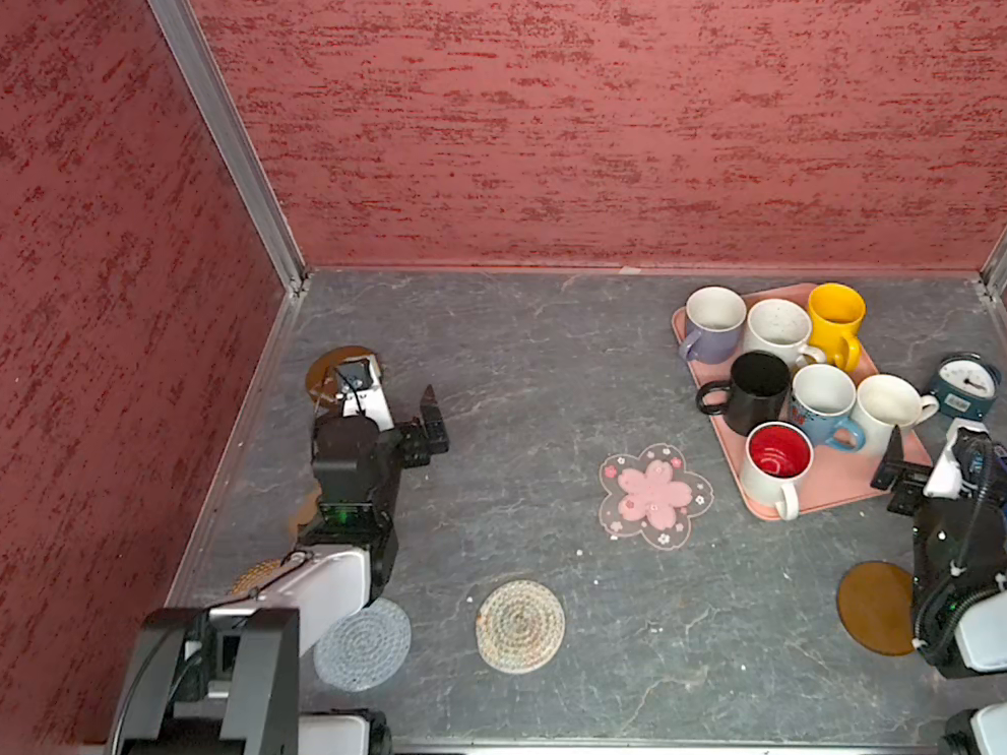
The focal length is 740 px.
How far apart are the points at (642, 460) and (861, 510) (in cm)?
29.5
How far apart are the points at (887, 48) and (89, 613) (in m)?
1.155
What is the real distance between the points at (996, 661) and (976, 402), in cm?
45.6
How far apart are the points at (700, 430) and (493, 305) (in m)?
0.404
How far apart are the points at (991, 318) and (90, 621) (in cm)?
131.4
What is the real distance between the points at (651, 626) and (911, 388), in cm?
45.3
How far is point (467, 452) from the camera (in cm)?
102.6
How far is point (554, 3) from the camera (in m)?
0.904
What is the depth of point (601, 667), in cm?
84.5
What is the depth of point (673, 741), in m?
0.797
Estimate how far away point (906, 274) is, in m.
1.257
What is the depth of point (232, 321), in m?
1.105
